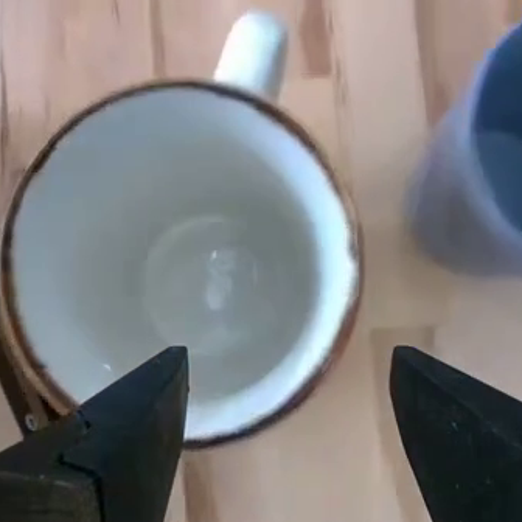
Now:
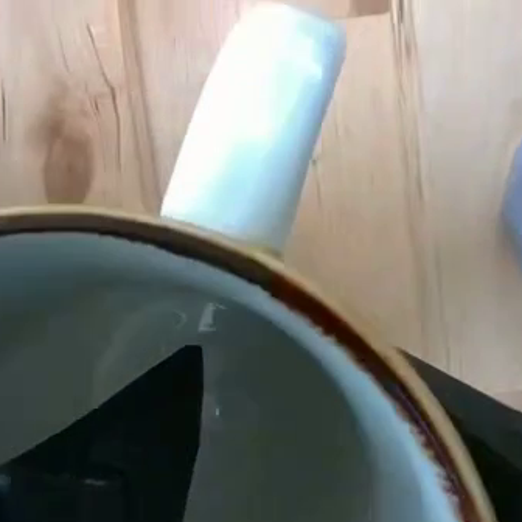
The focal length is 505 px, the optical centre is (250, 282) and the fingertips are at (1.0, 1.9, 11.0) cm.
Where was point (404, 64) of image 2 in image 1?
[341, 107]
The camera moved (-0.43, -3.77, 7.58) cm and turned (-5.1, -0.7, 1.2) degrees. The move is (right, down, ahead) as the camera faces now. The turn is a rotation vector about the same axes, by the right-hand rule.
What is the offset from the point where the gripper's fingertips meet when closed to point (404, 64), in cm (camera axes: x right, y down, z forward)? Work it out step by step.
Same point in image 1: (341, 107)
Lens distortion: small
With the camera's turn undone = (341, 107) rotated by (5.1, 0.7, -1.2) degrees = (346, 52)
Disparity in x = 346 - 404 = -58 px
Pixels from centre = 346 - 250 = 96 px
Depth = (focal length × move right - pixels from centre × move ahead) / disparity = (505 × (-0.43) - 96 × 7.58) / (-58) = (-217.15 - 727.68) / (-58) = -944.83 / (-58) = 16.3 cm
Right of the camera = (x - centre x) × depth / focal length = (404 - 250) × 16.3 / 505 = 5.0 cm
Down from the camera = (y - centre y) × depth / focal length = (64 - 282) × 16.3 / 505 = -7.0 cm
Offset = (right, down, depth) - fingertips = (5.0, -7.0, 16.3) - (1.0, 1.9, 11.0) = (4.0, -8.9, 5.3) cm
Between the fingers? no
